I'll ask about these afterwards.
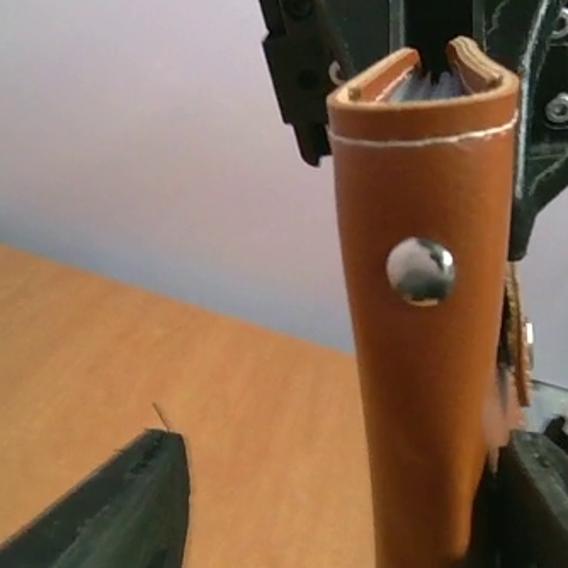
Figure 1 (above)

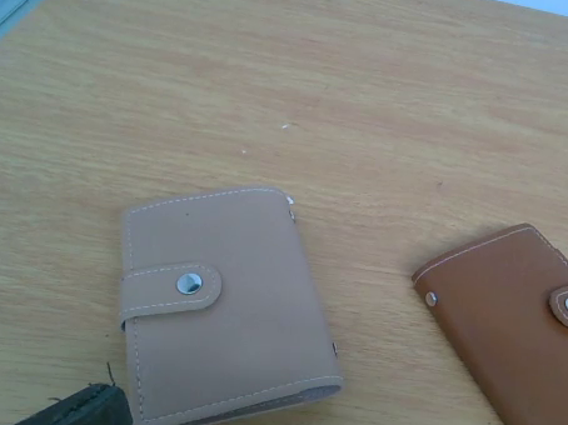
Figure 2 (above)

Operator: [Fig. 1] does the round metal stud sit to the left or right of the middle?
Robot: right
